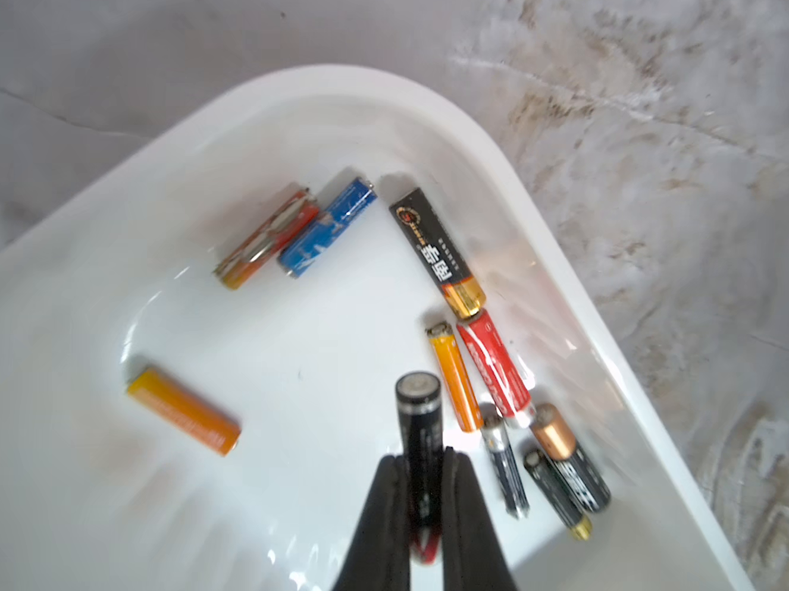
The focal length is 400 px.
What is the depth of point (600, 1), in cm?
15.5
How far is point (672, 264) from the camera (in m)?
0.175
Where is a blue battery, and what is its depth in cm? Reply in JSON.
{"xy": [355, 198], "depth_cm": 14.7}
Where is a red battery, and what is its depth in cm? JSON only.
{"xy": [478, 329], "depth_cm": 15.6}
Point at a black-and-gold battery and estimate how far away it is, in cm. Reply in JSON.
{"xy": [553, 433], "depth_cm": 16.6}
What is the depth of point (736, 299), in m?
0.182
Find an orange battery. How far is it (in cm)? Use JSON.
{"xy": [152, 389], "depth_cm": 14.9}
